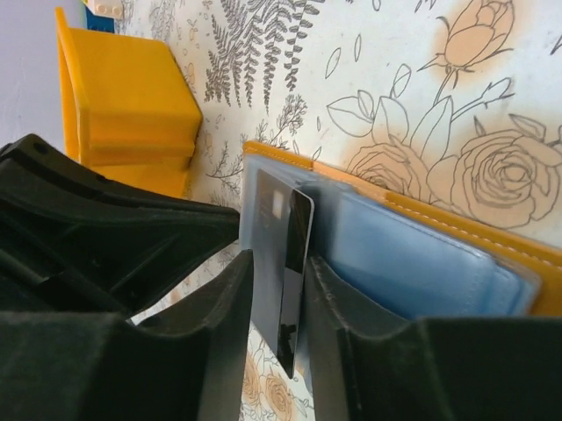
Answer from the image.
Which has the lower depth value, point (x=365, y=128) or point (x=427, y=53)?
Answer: Point (x=427, y=53) is the nearer one.
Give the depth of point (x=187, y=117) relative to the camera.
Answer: 24.1 cm from the camera.
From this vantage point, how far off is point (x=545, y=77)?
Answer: 8.0 cm from the camera.
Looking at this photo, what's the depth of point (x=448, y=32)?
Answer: 9.8 cm, roughly.
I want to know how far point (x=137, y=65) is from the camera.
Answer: Roughly 25.0 cm from the viewpoint.
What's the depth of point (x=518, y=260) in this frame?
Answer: Approximately 8.8 cm.
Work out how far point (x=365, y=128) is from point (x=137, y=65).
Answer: I'd say 20.0 cm.
